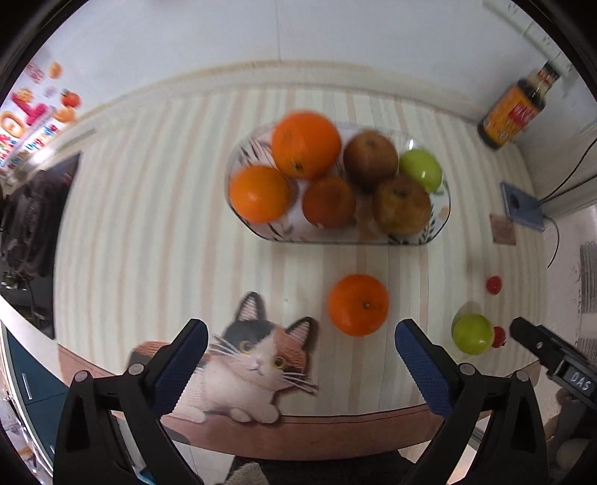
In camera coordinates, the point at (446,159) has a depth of 0.285 metres.
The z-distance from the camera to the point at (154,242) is 0.257 metres.
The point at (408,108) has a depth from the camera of 0.300 metres.
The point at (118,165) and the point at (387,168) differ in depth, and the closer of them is the point at (387,168).
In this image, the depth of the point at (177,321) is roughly 0.241 metres.
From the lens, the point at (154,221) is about 0.262 metres away.
